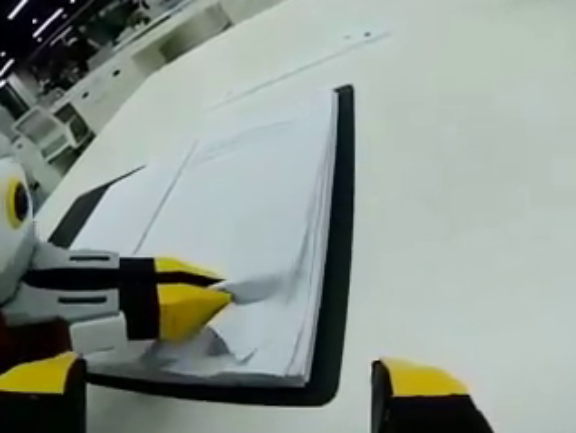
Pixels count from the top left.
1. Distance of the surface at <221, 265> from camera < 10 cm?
no
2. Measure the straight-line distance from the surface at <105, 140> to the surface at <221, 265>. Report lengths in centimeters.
68.1
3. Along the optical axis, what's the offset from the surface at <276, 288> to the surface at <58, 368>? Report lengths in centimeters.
-14.9
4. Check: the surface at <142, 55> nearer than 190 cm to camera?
no
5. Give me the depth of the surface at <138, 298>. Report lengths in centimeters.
19.7
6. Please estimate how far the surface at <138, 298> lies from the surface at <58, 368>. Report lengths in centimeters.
12.1
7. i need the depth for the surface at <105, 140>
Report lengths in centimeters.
79.7
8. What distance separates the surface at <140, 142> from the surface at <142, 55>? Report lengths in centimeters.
237.0
